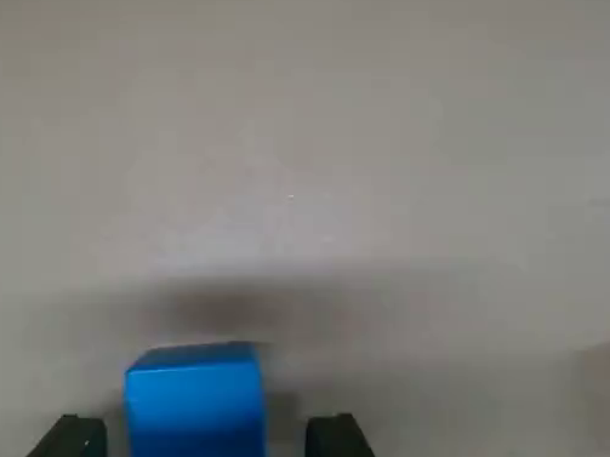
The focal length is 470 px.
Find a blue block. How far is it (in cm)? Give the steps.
Location: (193, 396)
Edges: (128, 426), (265, 413)
Size in pixels = sqrt((265 - 128)^2 + (426 - 413)^2) = 138 px
Actual size ≈ 4.9 cm
Distance = focal length * actual size / size in pixels = 470 * 4.9 / 138 = 16.7 cm
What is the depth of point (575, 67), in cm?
21.7
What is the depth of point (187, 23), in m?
0.216
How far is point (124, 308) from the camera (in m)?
0.216
